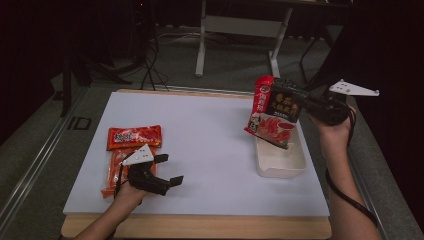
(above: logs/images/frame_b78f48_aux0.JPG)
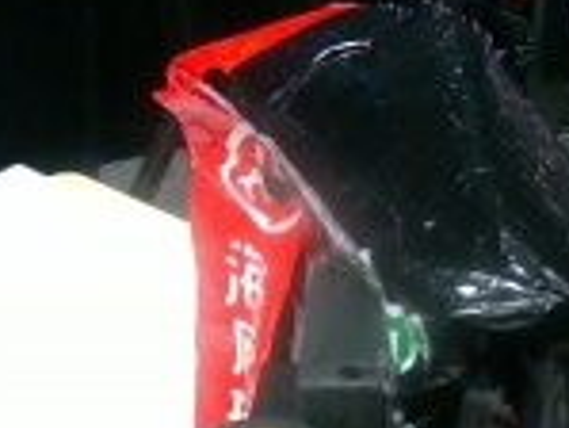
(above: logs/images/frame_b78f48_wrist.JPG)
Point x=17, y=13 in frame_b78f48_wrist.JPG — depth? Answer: Somewhere near 152.0 centimetres.
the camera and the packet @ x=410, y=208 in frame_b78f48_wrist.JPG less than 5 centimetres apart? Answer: no
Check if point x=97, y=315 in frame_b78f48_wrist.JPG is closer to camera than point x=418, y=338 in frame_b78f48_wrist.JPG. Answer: no
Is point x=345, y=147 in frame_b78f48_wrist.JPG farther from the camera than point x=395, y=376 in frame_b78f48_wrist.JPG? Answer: yes
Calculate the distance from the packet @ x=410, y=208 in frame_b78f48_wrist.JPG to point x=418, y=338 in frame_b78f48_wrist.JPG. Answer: It's about 1.6 centimetres.
